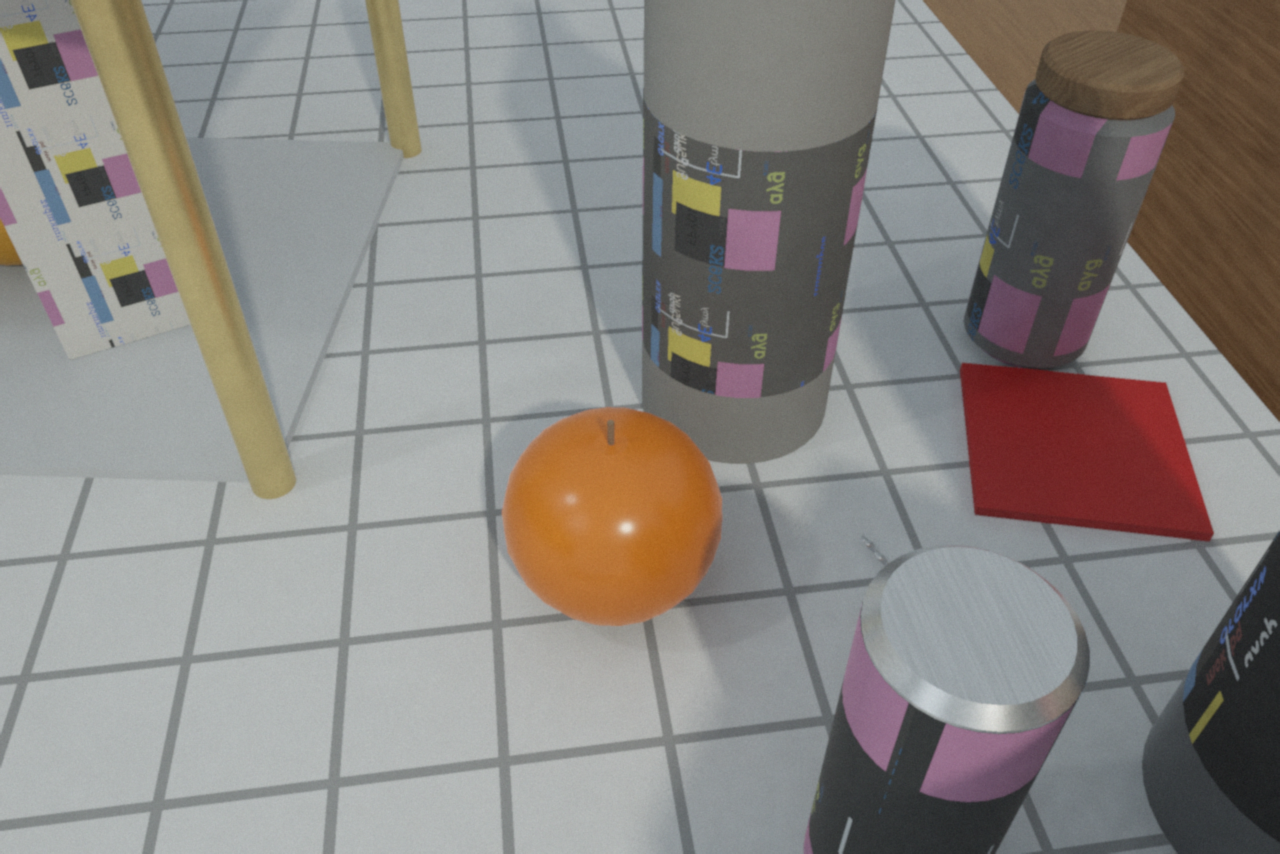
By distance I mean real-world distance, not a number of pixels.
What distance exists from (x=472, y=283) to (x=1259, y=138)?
2.507ft

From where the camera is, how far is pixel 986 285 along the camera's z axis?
50.3 cm

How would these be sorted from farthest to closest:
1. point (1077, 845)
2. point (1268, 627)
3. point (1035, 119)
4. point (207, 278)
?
point (1035, 119), point (207, 278), point (1077, 845), point (1268, 627)

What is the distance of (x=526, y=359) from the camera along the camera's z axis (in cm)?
52.3

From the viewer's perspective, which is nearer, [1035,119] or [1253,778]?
[1253,778]

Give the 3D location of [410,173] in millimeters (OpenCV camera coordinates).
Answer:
(-143, -158, 652)

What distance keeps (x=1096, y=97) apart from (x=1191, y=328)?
0.179 m

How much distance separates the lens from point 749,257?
1.292 ft

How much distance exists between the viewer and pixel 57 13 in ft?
1.374

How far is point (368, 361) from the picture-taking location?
1.710 ft

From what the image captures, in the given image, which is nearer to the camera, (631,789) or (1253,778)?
(1253,778)

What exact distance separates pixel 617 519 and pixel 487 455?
134 millimetres

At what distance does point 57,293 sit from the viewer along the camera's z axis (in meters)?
0.488

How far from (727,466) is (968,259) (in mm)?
217

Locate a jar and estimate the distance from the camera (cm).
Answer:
[1070, 194], 44.6 cm

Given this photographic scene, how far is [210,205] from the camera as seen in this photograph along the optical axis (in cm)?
61.4

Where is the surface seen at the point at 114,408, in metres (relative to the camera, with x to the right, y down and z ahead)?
(-0.244, -0.009, 0.487)

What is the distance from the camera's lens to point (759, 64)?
0.342 m
